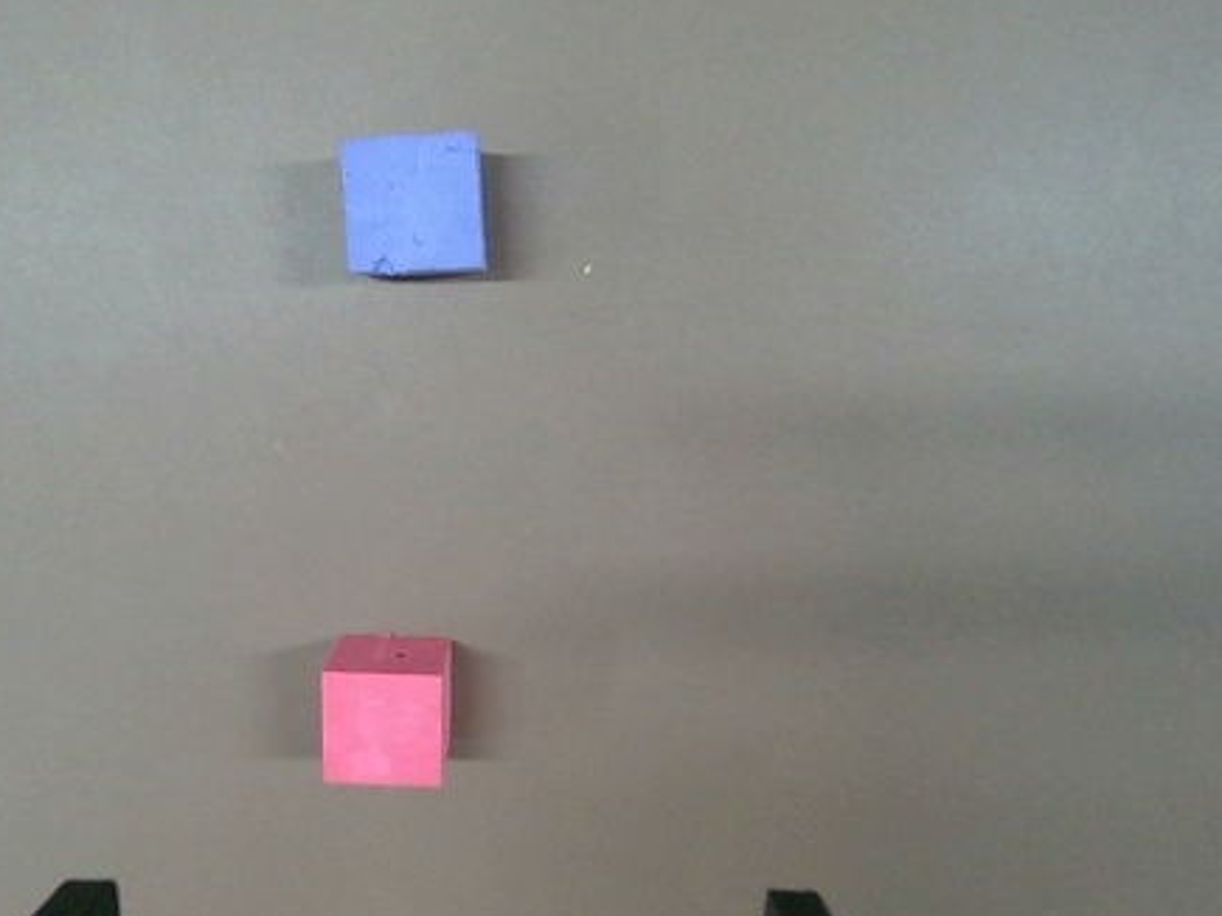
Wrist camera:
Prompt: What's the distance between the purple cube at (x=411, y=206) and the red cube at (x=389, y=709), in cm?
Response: About 23.9 centimeters apart.

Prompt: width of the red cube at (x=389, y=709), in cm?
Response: 6.5 centimeters

